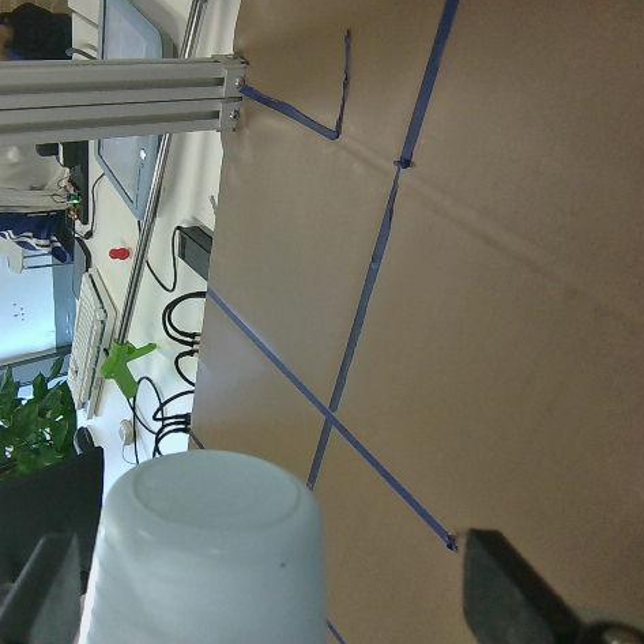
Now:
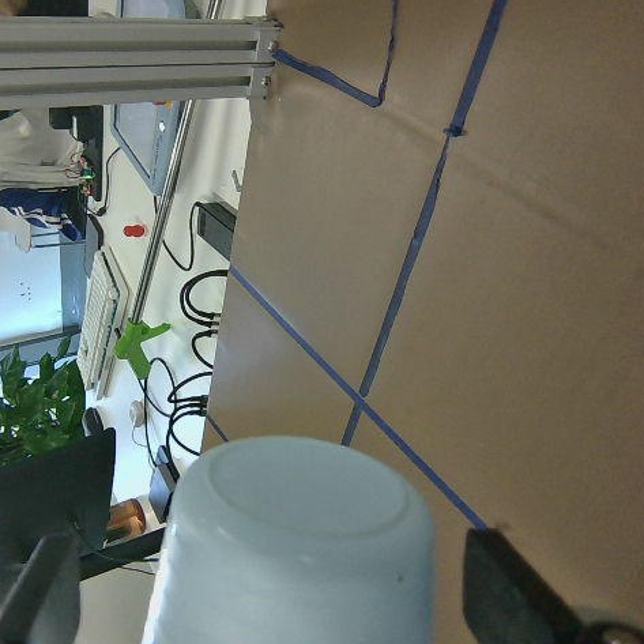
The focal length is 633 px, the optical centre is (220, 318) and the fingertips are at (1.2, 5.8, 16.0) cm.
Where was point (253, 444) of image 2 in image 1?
[179, 457]
